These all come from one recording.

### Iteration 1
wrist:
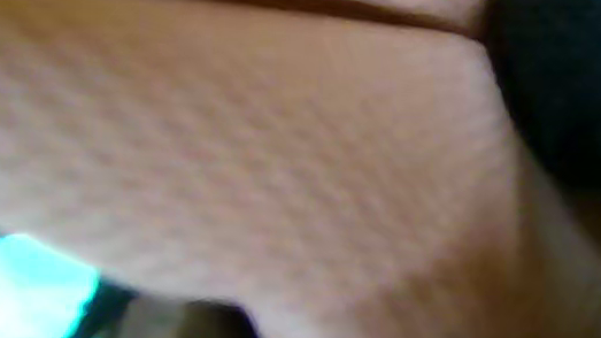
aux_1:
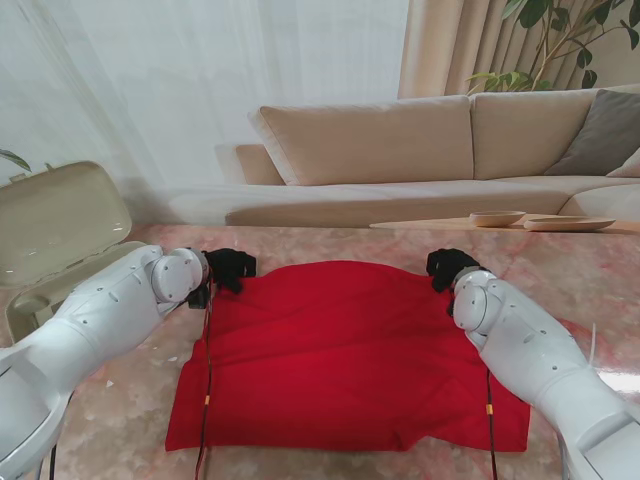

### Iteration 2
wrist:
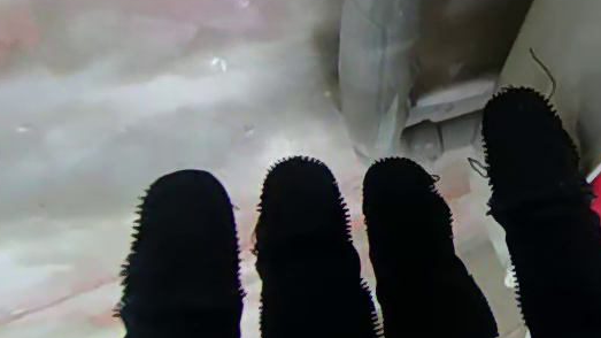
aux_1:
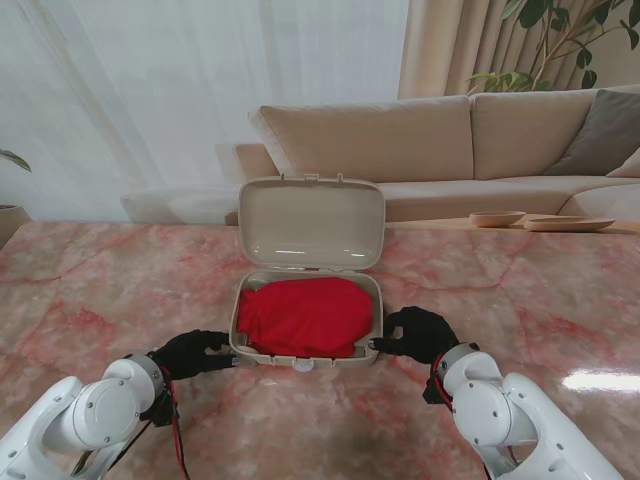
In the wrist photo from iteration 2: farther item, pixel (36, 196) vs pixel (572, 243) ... pixel (36, 196)
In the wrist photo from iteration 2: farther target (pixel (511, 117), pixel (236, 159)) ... pixel (236, 159)
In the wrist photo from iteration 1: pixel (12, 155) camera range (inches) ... 2.8
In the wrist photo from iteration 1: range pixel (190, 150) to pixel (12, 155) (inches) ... 0.6
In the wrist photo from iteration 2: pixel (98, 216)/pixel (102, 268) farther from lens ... pixel (102, 268)
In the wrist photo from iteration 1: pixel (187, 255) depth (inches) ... 2.8
